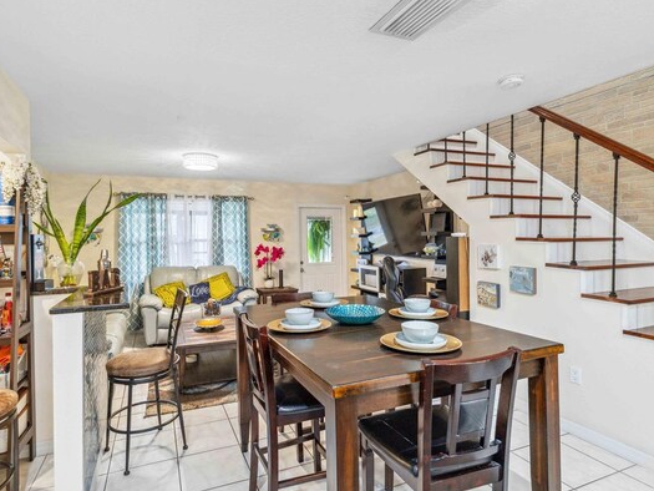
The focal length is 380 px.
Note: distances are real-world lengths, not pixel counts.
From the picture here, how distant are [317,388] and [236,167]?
4.33 meters

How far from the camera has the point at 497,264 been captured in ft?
10.6

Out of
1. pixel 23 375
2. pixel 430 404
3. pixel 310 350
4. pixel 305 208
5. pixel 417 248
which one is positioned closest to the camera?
pixel 430 404

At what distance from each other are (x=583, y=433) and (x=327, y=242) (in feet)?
16.7

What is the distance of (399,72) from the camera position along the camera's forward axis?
238cm

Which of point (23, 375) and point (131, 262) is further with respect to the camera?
point (131, 262)

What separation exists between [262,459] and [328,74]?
7.19ft

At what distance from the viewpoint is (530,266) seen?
9.86 feet

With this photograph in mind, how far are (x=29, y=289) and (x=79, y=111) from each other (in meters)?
1.39

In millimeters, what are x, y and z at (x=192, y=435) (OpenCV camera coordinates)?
(-951, 1338, 2634)

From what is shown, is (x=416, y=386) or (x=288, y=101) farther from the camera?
(x=288, y=101)

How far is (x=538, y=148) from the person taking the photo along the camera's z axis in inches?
155

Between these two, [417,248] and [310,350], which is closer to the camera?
[310,350]

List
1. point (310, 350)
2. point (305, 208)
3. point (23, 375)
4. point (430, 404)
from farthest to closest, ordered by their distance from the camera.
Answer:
point (305, 208), point (23, 375), point (310, 350), point (430, 404)

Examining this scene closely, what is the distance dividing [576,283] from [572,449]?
1.06 metres

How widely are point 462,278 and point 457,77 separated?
7.01ft

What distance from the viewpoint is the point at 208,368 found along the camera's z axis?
391 centimetres

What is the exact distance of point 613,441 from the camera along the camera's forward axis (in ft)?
8.14

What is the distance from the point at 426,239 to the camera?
5.04m

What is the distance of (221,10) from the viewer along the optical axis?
5.45 ft

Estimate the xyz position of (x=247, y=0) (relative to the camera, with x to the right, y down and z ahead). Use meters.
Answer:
(-0.34, -1.02, 1.60)

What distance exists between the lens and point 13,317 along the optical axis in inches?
78.9

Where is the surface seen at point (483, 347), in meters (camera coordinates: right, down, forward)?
(0.63, 0.41, 1.58)
